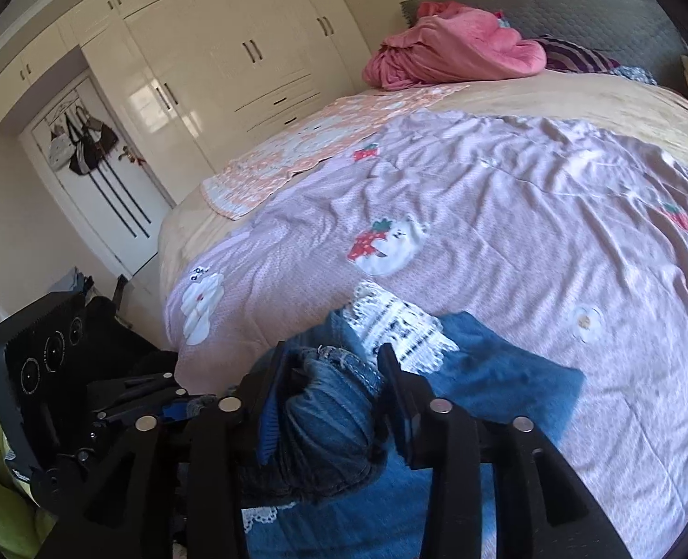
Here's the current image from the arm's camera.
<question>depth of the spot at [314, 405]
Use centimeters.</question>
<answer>Roughly 9.4 cm</answer>
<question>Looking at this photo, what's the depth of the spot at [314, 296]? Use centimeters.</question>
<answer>Roughly 29.7 cm</answer>
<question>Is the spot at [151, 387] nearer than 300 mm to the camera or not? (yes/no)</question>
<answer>Yes</answer>
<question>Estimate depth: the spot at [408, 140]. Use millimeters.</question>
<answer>Roughly 512 mm</answer>
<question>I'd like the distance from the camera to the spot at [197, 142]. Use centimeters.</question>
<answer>Roughly 183.6 cm</answer>
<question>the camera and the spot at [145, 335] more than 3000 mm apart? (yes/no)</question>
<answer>No</answer>
